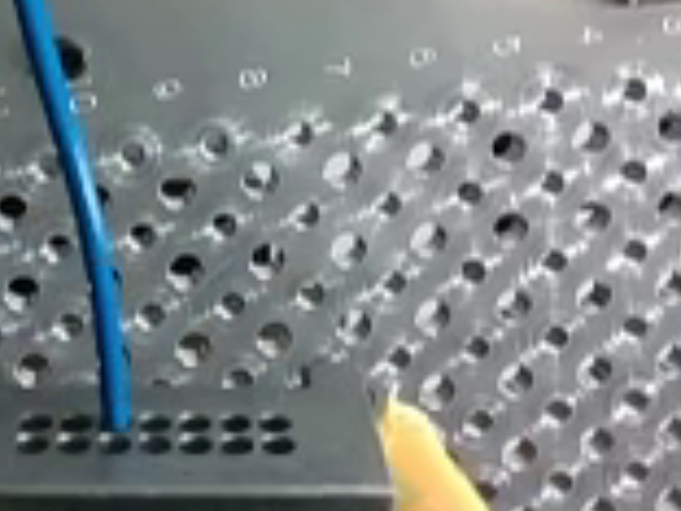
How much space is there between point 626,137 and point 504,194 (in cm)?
3.2

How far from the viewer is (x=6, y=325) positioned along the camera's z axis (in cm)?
30.9

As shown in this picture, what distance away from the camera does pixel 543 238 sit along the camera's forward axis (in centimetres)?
33.4

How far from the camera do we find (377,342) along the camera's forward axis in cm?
33.2

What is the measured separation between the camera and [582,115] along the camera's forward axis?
1.074ft

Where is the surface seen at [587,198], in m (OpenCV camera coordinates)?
(0.059, -0.014, 0.333)

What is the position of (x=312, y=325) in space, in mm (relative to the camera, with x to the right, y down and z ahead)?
(-7, 17, 327)

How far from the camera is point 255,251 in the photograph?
1.063ft

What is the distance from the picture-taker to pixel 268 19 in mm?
304

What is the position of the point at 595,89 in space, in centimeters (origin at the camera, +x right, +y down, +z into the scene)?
(6.0, -3.9, 32.6)

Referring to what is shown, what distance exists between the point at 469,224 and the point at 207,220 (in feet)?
0.210

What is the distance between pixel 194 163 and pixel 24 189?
4.1cm

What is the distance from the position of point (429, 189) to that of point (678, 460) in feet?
0.333

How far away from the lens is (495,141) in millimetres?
329

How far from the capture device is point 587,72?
12.78 inches

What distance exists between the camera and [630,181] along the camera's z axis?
335 mm
